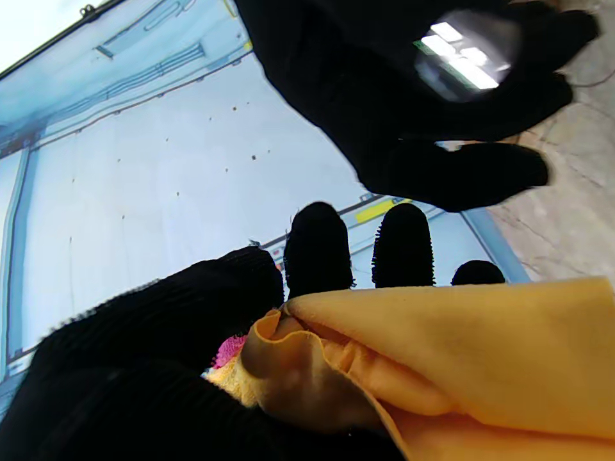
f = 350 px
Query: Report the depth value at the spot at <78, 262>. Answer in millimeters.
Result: 605
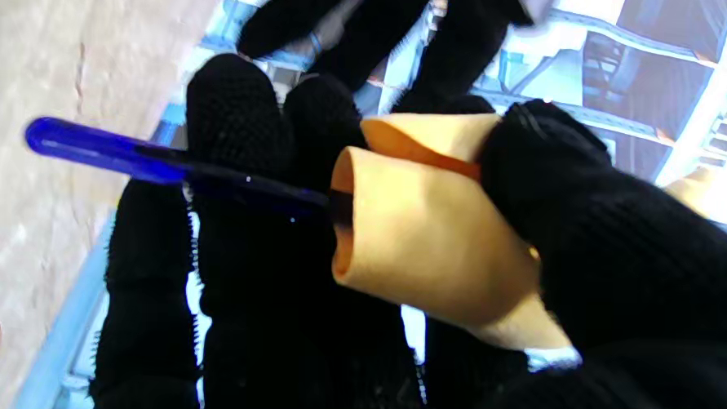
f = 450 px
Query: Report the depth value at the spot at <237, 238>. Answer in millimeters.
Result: 86
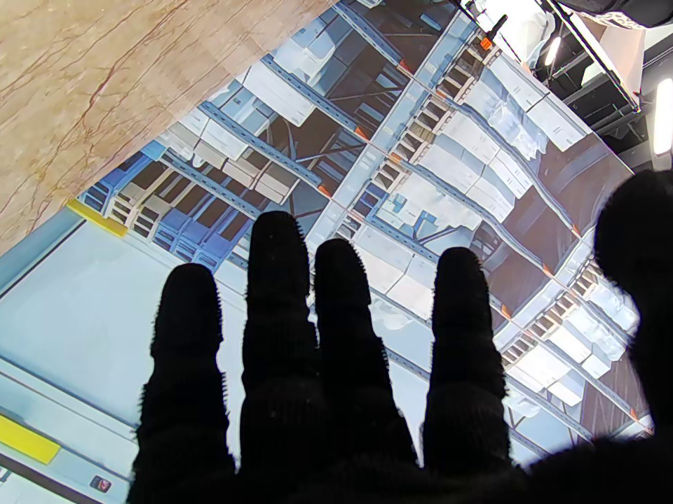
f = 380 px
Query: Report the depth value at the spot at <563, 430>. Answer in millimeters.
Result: 604
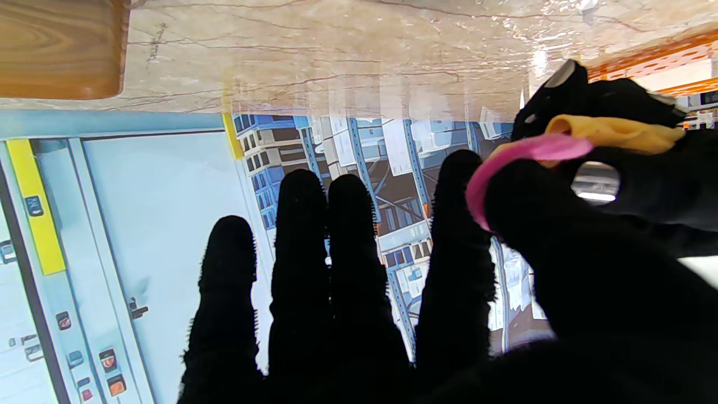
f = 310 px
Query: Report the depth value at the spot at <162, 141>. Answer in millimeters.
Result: 382
